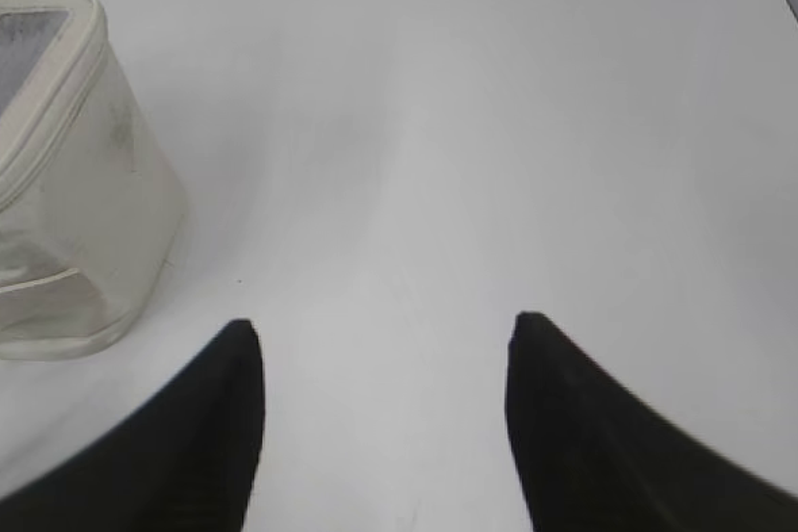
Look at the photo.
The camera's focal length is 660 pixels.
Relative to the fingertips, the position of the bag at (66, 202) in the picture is higher.
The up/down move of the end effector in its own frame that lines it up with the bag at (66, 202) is 0.04 metres down.
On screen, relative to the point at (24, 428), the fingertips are higher.
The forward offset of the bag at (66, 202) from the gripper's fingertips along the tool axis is 0.18 metres.
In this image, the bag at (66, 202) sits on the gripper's left.
